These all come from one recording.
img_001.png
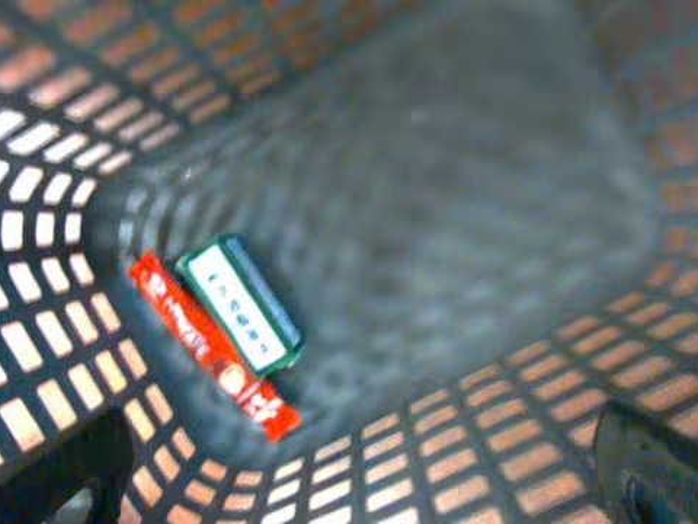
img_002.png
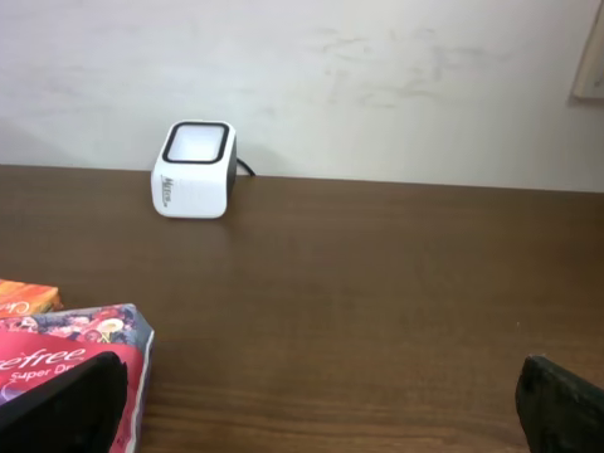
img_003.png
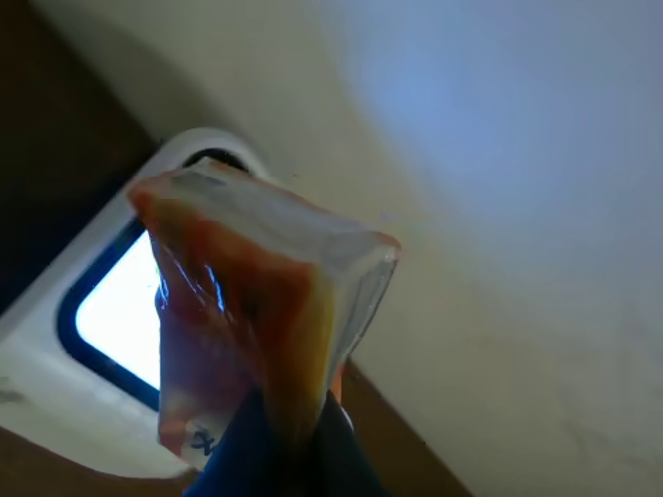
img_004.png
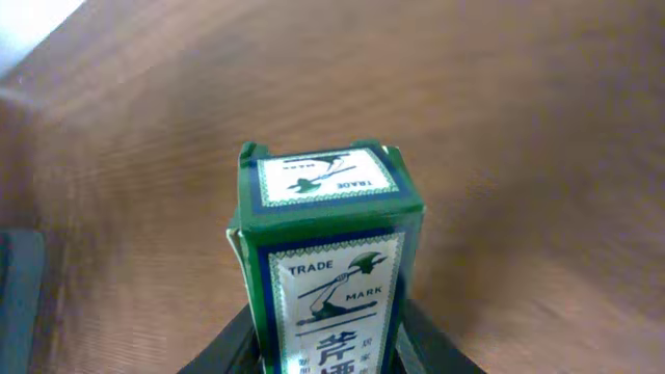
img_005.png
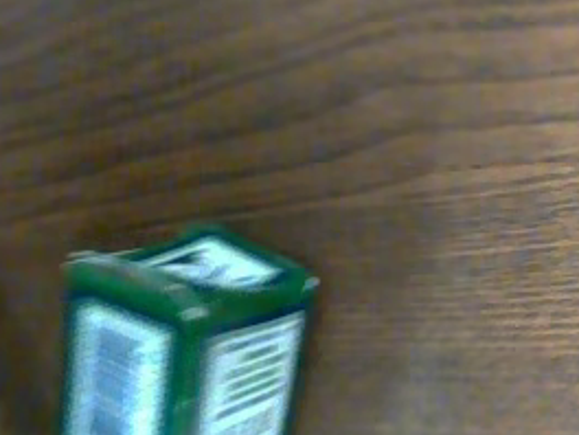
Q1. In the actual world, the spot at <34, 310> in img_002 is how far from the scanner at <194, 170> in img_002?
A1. approx. 8.8 in

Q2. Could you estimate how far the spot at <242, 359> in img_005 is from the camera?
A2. approx. 4.2 in

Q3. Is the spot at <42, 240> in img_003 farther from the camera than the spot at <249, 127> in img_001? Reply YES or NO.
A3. NO

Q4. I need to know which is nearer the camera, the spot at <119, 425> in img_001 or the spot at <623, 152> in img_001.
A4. the spot at <119, 425> in img_001

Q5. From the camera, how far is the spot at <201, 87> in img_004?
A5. approx. 9.3 in

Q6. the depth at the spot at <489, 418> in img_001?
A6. approx. 10.4 in

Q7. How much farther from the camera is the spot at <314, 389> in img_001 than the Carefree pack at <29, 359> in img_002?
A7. 3.8 in

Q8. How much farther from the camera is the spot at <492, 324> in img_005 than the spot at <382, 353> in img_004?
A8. 1.2 in

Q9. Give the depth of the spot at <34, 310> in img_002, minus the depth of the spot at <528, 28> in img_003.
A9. 6.8 in

